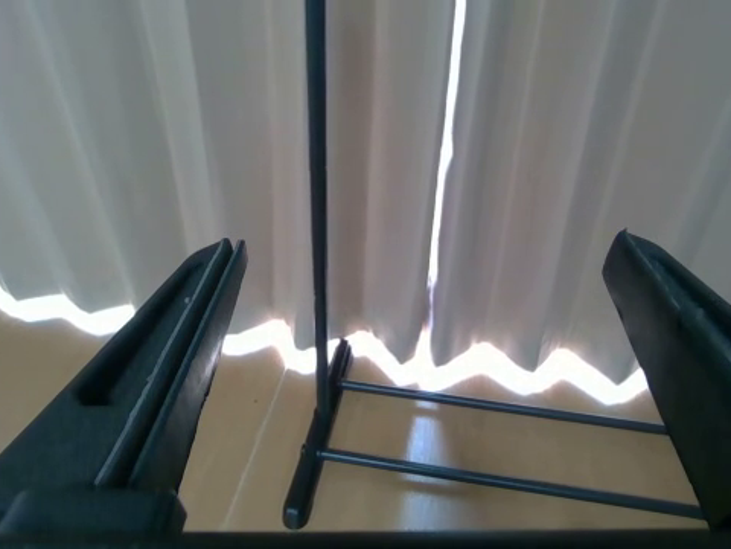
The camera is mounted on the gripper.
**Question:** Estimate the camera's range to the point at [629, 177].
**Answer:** That's 805 mm.

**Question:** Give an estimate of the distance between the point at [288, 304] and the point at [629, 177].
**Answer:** Around 689 mm.

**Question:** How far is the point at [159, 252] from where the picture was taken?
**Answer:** Its depth is about 1044 mm.

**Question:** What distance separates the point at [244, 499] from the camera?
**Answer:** It's roughly 860 mm from the lens.

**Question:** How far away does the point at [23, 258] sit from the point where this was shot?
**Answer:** The point at [23, 258] sits about 1141 mm away.

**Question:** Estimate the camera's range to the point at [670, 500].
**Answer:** It's 842 mm away.

